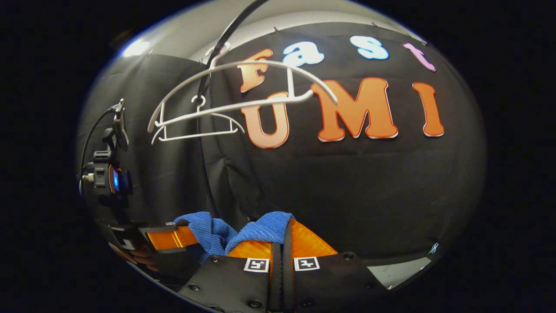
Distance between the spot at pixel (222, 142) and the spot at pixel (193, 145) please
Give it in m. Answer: 0.217 m
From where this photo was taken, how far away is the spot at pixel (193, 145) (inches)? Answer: 33.2 in
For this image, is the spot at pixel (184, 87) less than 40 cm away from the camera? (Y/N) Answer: N
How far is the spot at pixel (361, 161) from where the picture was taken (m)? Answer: 0.537 m
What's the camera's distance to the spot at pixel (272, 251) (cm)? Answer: 7.8 cm
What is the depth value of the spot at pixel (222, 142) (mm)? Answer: 915 mm
